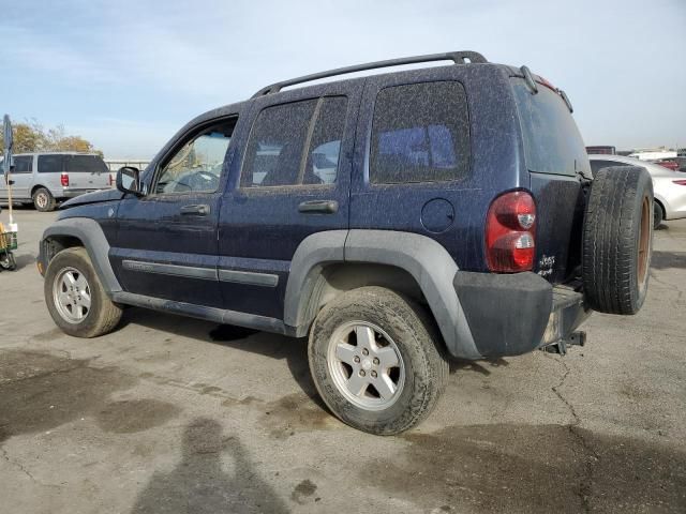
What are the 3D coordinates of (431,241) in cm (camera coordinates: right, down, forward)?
(44, -8, 265)

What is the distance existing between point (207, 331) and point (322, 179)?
2416mm

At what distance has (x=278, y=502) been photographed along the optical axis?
2.38 meters

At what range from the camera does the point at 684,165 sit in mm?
17594

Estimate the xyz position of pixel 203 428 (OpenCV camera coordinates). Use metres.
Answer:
(-0.81, 1.00, 3.06)

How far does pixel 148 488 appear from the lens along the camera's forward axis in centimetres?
249

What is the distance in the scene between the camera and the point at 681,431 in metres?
2.96

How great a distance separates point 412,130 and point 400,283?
0.85 metres

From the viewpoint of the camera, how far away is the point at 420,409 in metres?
2.78

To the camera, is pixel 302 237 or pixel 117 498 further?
pixel 302 237

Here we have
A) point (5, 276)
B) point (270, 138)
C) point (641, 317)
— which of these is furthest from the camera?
point (5, 276)

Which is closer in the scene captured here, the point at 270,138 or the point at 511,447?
the point at 511,447

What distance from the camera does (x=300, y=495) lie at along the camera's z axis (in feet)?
8.00

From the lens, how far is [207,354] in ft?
14.2

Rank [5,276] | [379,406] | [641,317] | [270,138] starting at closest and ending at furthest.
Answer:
1. [379,406]
2. [270,138]
3. [641,317]
4. [5,276]

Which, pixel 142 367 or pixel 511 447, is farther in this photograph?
pixel 142 367

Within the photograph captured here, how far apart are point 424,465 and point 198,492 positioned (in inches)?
43.5

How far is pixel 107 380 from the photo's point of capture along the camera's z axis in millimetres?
3803

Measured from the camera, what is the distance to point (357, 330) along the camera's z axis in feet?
9.79

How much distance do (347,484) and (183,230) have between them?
2.12 meters

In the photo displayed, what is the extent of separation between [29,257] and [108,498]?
26.5 feet

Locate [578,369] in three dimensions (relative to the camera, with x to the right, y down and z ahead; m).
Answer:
(1.73, 0.83, 3.89)

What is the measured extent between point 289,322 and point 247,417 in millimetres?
626
